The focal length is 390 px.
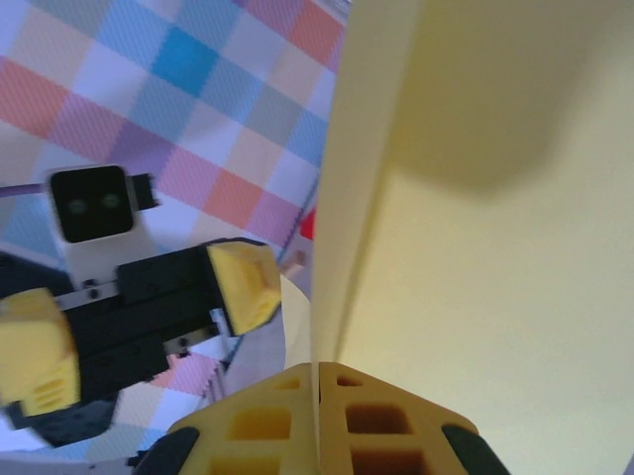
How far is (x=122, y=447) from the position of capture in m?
0.749

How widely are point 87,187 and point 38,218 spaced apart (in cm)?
49.2

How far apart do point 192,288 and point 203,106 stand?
20.60 inches

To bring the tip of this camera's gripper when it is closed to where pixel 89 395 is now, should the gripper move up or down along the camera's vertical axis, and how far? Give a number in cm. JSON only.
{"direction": "down", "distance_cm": 4.8}

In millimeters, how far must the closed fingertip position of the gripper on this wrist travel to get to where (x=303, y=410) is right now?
24

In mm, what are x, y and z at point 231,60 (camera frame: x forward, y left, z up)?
(687, 144, 316)

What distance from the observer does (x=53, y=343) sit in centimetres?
14.6

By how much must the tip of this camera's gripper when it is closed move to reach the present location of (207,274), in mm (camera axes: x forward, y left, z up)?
(159, 70, 12)

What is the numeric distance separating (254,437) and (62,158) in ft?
2.268

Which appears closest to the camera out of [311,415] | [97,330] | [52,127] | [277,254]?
[311,415]

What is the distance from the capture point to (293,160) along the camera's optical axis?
767 millimetres

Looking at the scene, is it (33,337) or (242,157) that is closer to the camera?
(33,337)

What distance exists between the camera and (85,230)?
22.1 centimetres

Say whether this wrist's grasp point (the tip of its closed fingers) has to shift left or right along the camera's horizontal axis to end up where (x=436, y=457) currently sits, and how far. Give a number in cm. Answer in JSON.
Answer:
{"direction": "right", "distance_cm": 1.6}

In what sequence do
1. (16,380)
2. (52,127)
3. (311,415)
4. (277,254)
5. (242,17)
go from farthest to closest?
(277,254), (242,17), (52,127), (16,380), (311,415)

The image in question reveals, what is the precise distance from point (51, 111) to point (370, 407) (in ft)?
2.332

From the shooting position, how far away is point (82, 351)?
0.684ft

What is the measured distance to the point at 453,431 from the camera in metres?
0.061

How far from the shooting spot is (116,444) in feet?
2.448

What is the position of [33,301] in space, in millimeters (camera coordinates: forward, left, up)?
(170, 124, -28)

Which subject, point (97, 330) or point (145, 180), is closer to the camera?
point (97, 330)

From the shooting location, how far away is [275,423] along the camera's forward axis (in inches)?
2.85

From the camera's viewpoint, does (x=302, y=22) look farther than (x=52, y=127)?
Yes

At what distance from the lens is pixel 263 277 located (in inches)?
7.91

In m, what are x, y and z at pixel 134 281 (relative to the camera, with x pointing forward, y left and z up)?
(0.228, 0.105, -0.025)

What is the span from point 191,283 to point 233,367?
507 mm

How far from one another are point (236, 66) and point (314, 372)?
70.9cm
